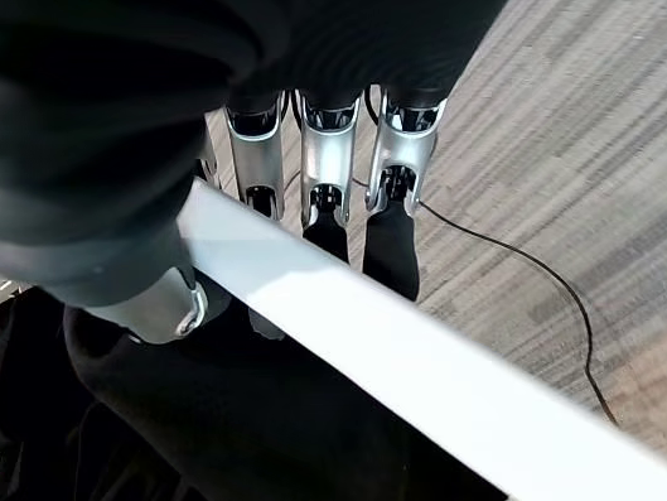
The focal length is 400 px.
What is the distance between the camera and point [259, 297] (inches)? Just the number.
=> 3.5
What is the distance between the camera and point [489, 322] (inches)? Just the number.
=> 27.1
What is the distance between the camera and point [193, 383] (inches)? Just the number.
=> 4.4
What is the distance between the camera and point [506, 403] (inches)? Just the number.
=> 3.0
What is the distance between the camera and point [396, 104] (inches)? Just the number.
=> 4.4
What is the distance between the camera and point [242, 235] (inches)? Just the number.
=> 3.6
